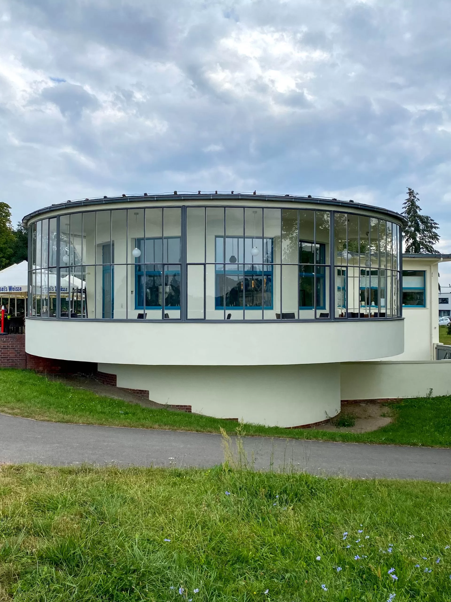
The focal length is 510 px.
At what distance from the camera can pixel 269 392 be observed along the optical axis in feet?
46.2

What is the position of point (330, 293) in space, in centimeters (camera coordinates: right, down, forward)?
(281, -20, 1355)

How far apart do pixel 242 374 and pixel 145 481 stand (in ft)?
24.7

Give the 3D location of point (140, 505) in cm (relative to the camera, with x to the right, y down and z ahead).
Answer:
(-91, 219, 544)

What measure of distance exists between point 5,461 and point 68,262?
8.04 metres

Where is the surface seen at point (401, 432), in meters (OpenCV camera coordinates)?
(4.83, 3.61, 13.95)

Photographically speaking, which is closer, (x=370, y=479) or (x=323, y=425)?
(x=370, y=479)

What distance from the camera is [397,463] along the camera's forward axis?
973 centimetres

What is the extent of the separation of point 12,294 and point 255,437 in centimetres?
1424

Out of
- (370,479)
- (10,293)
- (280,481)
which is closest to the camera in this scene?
(280,481)

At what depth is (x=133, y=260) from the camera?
14383 millimetres

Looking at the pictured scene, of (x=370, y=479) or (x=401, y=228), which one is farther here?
(x=401, y=228)

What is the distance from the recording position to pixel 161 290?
13.6 meters

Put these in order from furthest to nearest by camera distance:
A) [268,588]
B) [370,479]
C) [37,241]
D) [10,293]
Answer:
[10,293] > [37,241] > [370,479] > [268,588]

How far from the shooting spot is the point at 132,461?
823cm

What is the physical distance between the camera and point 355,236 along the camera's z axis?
16.8 meters

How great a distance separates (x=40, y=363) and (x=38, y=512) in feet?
40.9

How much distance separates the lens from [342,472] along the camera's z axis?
8.46m

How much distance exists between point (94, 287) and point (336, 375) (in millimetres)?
7922

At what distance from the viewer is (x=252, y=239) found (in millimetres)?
13992

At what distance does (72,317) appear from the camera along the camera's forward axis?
46.8 ft

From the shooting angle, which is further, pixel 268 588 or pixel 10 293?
pixel 10 293

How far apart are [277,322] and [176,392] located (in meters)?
3.45
